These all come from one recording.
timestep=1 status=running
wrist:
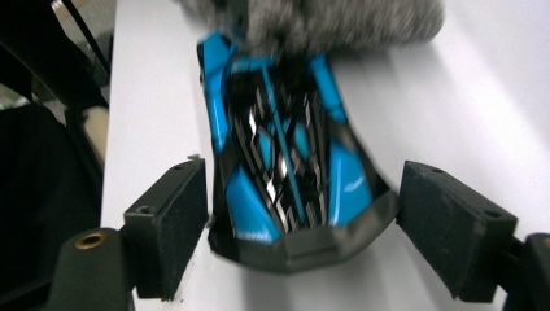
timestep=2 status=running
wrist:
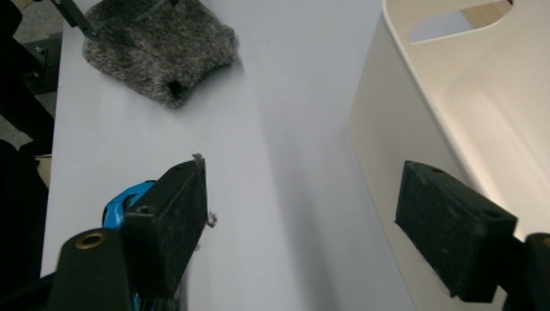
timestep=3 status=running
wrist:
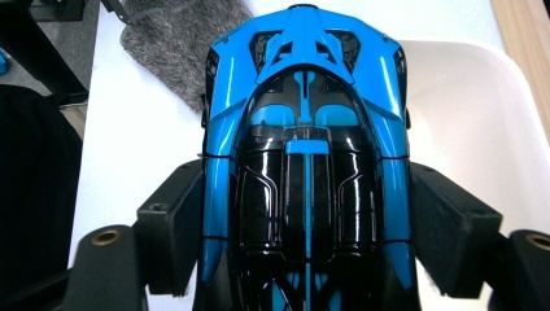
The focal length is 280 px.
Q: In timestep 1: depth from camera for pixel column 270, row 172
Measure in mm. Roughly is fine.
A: Maybe 99 mm.
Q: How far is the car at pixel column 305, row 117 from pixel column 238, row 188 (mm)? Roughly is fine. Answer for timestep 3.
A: Around 30 mm.
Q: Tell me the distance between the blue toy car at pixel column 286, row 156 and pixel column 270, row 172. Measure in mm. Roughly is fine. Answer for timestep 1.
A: My estimate is 9 mm.
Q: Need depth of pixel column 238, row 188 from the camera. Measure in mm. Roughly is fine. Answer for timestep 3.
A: Looks like 85 mm.
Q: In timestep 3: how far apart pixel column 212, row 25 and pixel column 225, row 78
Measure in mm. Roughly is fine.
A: Looks like 267 mm.
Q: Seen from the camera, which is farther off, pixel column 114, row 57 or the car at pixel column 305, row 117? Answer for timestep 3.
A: It would be pixel column 114, row 57.
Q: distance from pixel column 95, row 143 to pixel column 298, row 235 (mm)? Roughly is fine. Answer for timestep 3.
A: Somewhere around 315 mm.
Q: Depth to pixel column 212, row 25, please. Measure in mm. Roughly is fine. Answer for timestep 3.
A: Roughly 320 mm from the viewpoint.
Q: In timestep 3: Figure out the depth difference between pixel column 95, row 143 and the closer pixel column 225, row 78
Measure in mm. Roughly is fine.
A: The gap is 223 mm.
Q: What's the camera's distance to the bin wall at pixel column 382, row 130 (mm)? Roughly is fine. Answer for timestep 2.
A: 203 mm from the camera.
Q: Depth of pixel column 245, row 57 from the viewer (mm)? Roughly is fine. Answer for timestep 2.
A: Pixel column 245, row 57 sits about 340 mm away.
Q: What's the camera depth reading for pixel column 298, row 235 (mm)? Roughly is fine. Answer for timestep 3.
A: Close to 77 mm.
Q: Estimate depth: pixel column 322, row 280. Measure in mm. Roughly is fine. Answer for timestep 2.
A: About 237 mm from the camera.
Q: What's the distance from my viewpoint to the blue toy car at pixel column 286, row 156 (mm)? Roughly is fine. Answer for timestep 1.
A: Somewhere near 102 mm.
